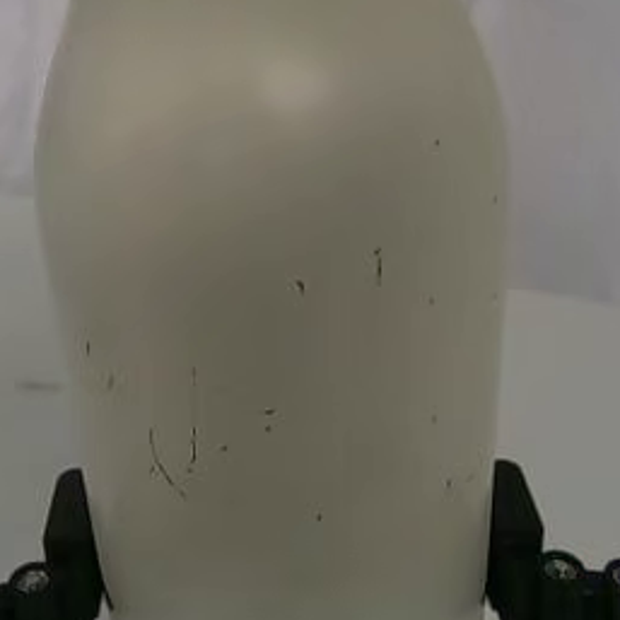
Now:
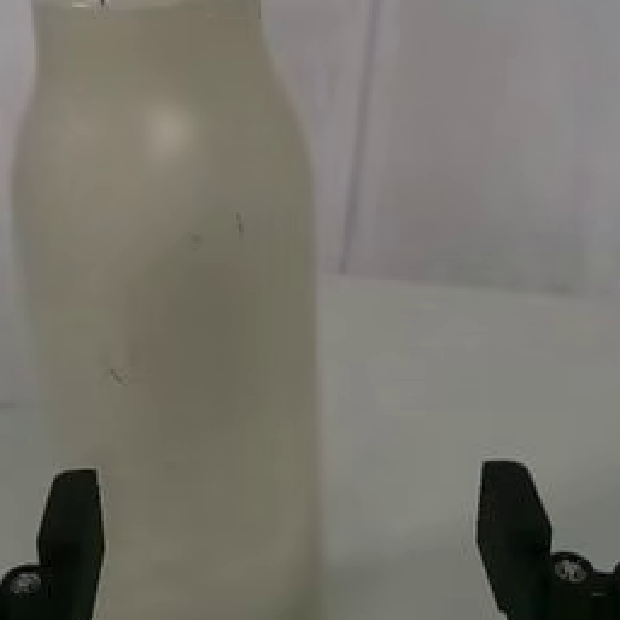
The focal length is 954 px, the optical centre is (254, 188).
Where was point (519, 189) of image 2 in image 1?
[616, 191]
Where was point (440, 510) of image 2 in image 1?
hidden
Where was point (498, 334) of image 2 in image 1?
[584, 350]
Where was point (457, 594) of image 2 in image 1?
out of view
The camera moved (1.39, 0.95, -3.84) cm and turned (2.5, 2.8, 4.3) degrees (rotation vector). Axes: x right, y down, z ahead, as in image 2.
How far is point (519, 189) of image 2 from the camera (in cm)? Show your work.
In image 1: (616, 191)
Lens distortion: small
Without the rotation = (616, 191) rotated by (-2.5, -2.8, -4.3) degrees = (565, 207)
Shift in x = 565 - 519 = 46 px
Pixels from centre = 565 - 254 = 311 px
Depth = (focal length * move right - pixels from centre * move ahead) / shift = (954 * 1.39 - 311 * (-3.84)) / 46 = (1326.06 - (-1194.24)) / 46 = 2520.3 / 46 = 54.8 cm
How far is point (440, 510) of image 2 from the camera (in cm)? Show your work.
In image 1: hidden, so can't triangulate
Estimated depth ≈ 35.2 cm
